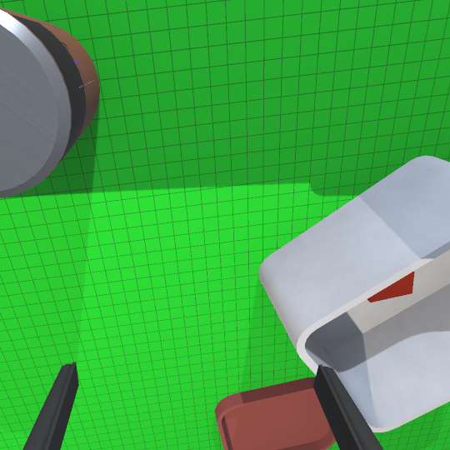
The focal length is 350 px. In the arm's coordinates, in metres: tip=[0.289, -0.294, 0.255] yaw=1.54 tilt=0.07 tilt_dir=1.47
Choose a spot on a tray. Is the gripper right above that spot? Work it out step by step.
Tray: pixel (274, 418)
Going straight down, the gripper lands at: (168, 199)
Gap right in the image ≈ 0.120 m
Gap up in the image ≈ -0.260 m
Image right, in the arm's axes = (cos(yaw), sin(yaw)) = (cos(1.54), sin(1.54)) = (0.031, 1.000)
Image up, in the arm's axes = (-sin(yaw), cos(yaw)) = (-1.000, 0.031)
Move = gap right × image right + gap up × image up = 0.120 × (0.031, 1.000) + (-0.260) × (-1.000, 0.031) = (0.264, 0.112) m
Goal = tip + move = (0.289, -0.294) + (0.264, 0.112) = (0.553, -0.182) m
Length of the move = √(0.264² + 0.112²) = 0.287 m
Lined up (within 0.02 m)? 0.287 ≥ 0.02, so no
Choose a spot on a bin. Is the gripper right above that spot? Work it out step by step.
Bin: pixel (364, 257)
Going straight down, the gripper lands at: (168, 199)
Gap right in the image ≈ 0.128 m
Gap up in the image ≈ -0.019 m
Image right, in the arm's axes = (cos(yaw), sin(yaw)) = (cos(1.54), sin(1.54)) = (0.031, 1.000)
Image up, in the arm's axes = (-sin(yaw), cos(yaw)) = (-1.000, 0.031)
Move = gap right × image right + gap up × image up = 0.128 × (0.031, 1.000) + (-0.019) × (-1.000, 0.031) = (0.023, 0.127) m
Goal = tip + move = (0.289, -0.294) + (0.023, 0.127) = (0.312, -0.167) m
Length of the move = √(0.023² + 0.127²) = 0.129 m
Lined up (within 0.02 m)? 0.129 ≥ 0.02, so no
